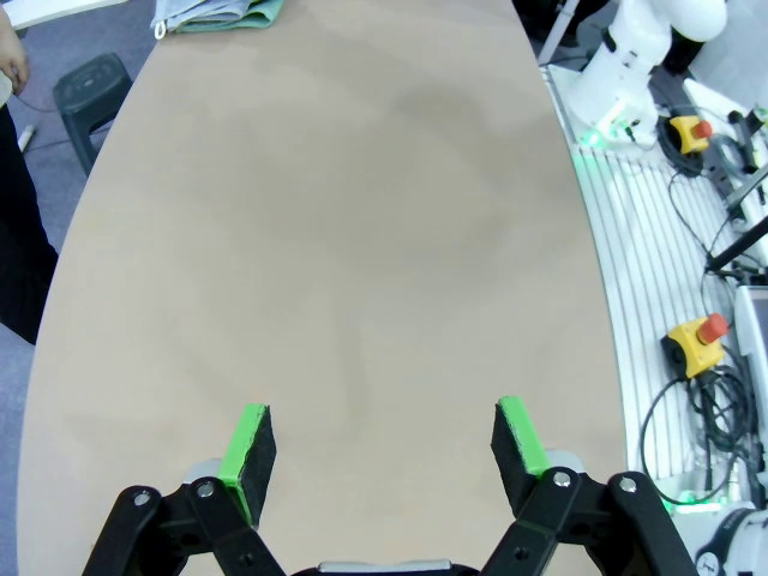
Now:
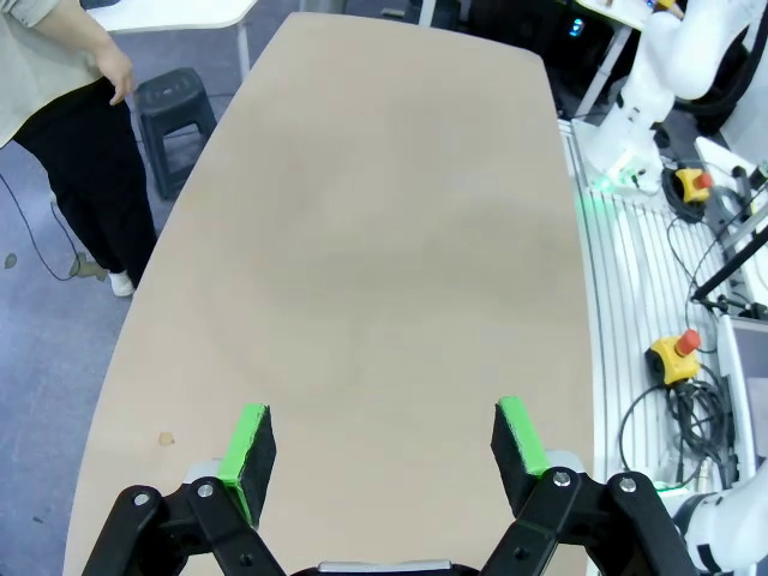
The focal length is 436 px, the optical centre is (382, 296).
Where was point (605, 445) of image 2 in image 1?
[626, 454]
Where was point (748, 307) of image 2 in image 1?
[761, 272]
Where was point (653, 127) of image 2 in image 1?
[651, 72]
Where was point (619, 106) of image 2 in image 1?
[611, 50]
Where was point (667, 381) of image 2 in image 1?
[690, 373]
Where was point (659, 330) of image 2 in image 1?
[673, 309]
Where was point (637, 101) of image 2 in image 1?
[634, 43]
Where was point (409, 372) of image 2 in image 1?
[389, 437]
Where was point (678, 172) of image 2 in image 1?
[673, 120]
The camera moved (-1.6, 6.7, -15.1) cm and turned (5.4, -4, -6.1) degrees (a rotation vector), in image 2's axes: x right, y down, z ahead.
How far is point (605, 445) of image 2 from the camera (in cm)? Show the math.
Match in image 1: (626, 454)
Lens distortion: too large to triangulate
Depth by eye ≈ 61.7 cm
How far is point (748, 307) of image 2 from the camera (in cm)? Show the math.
Match in image 1: (761, 272)
Lens distortion: too large to triangulate
Depth by eye ≈ 74.7 cm
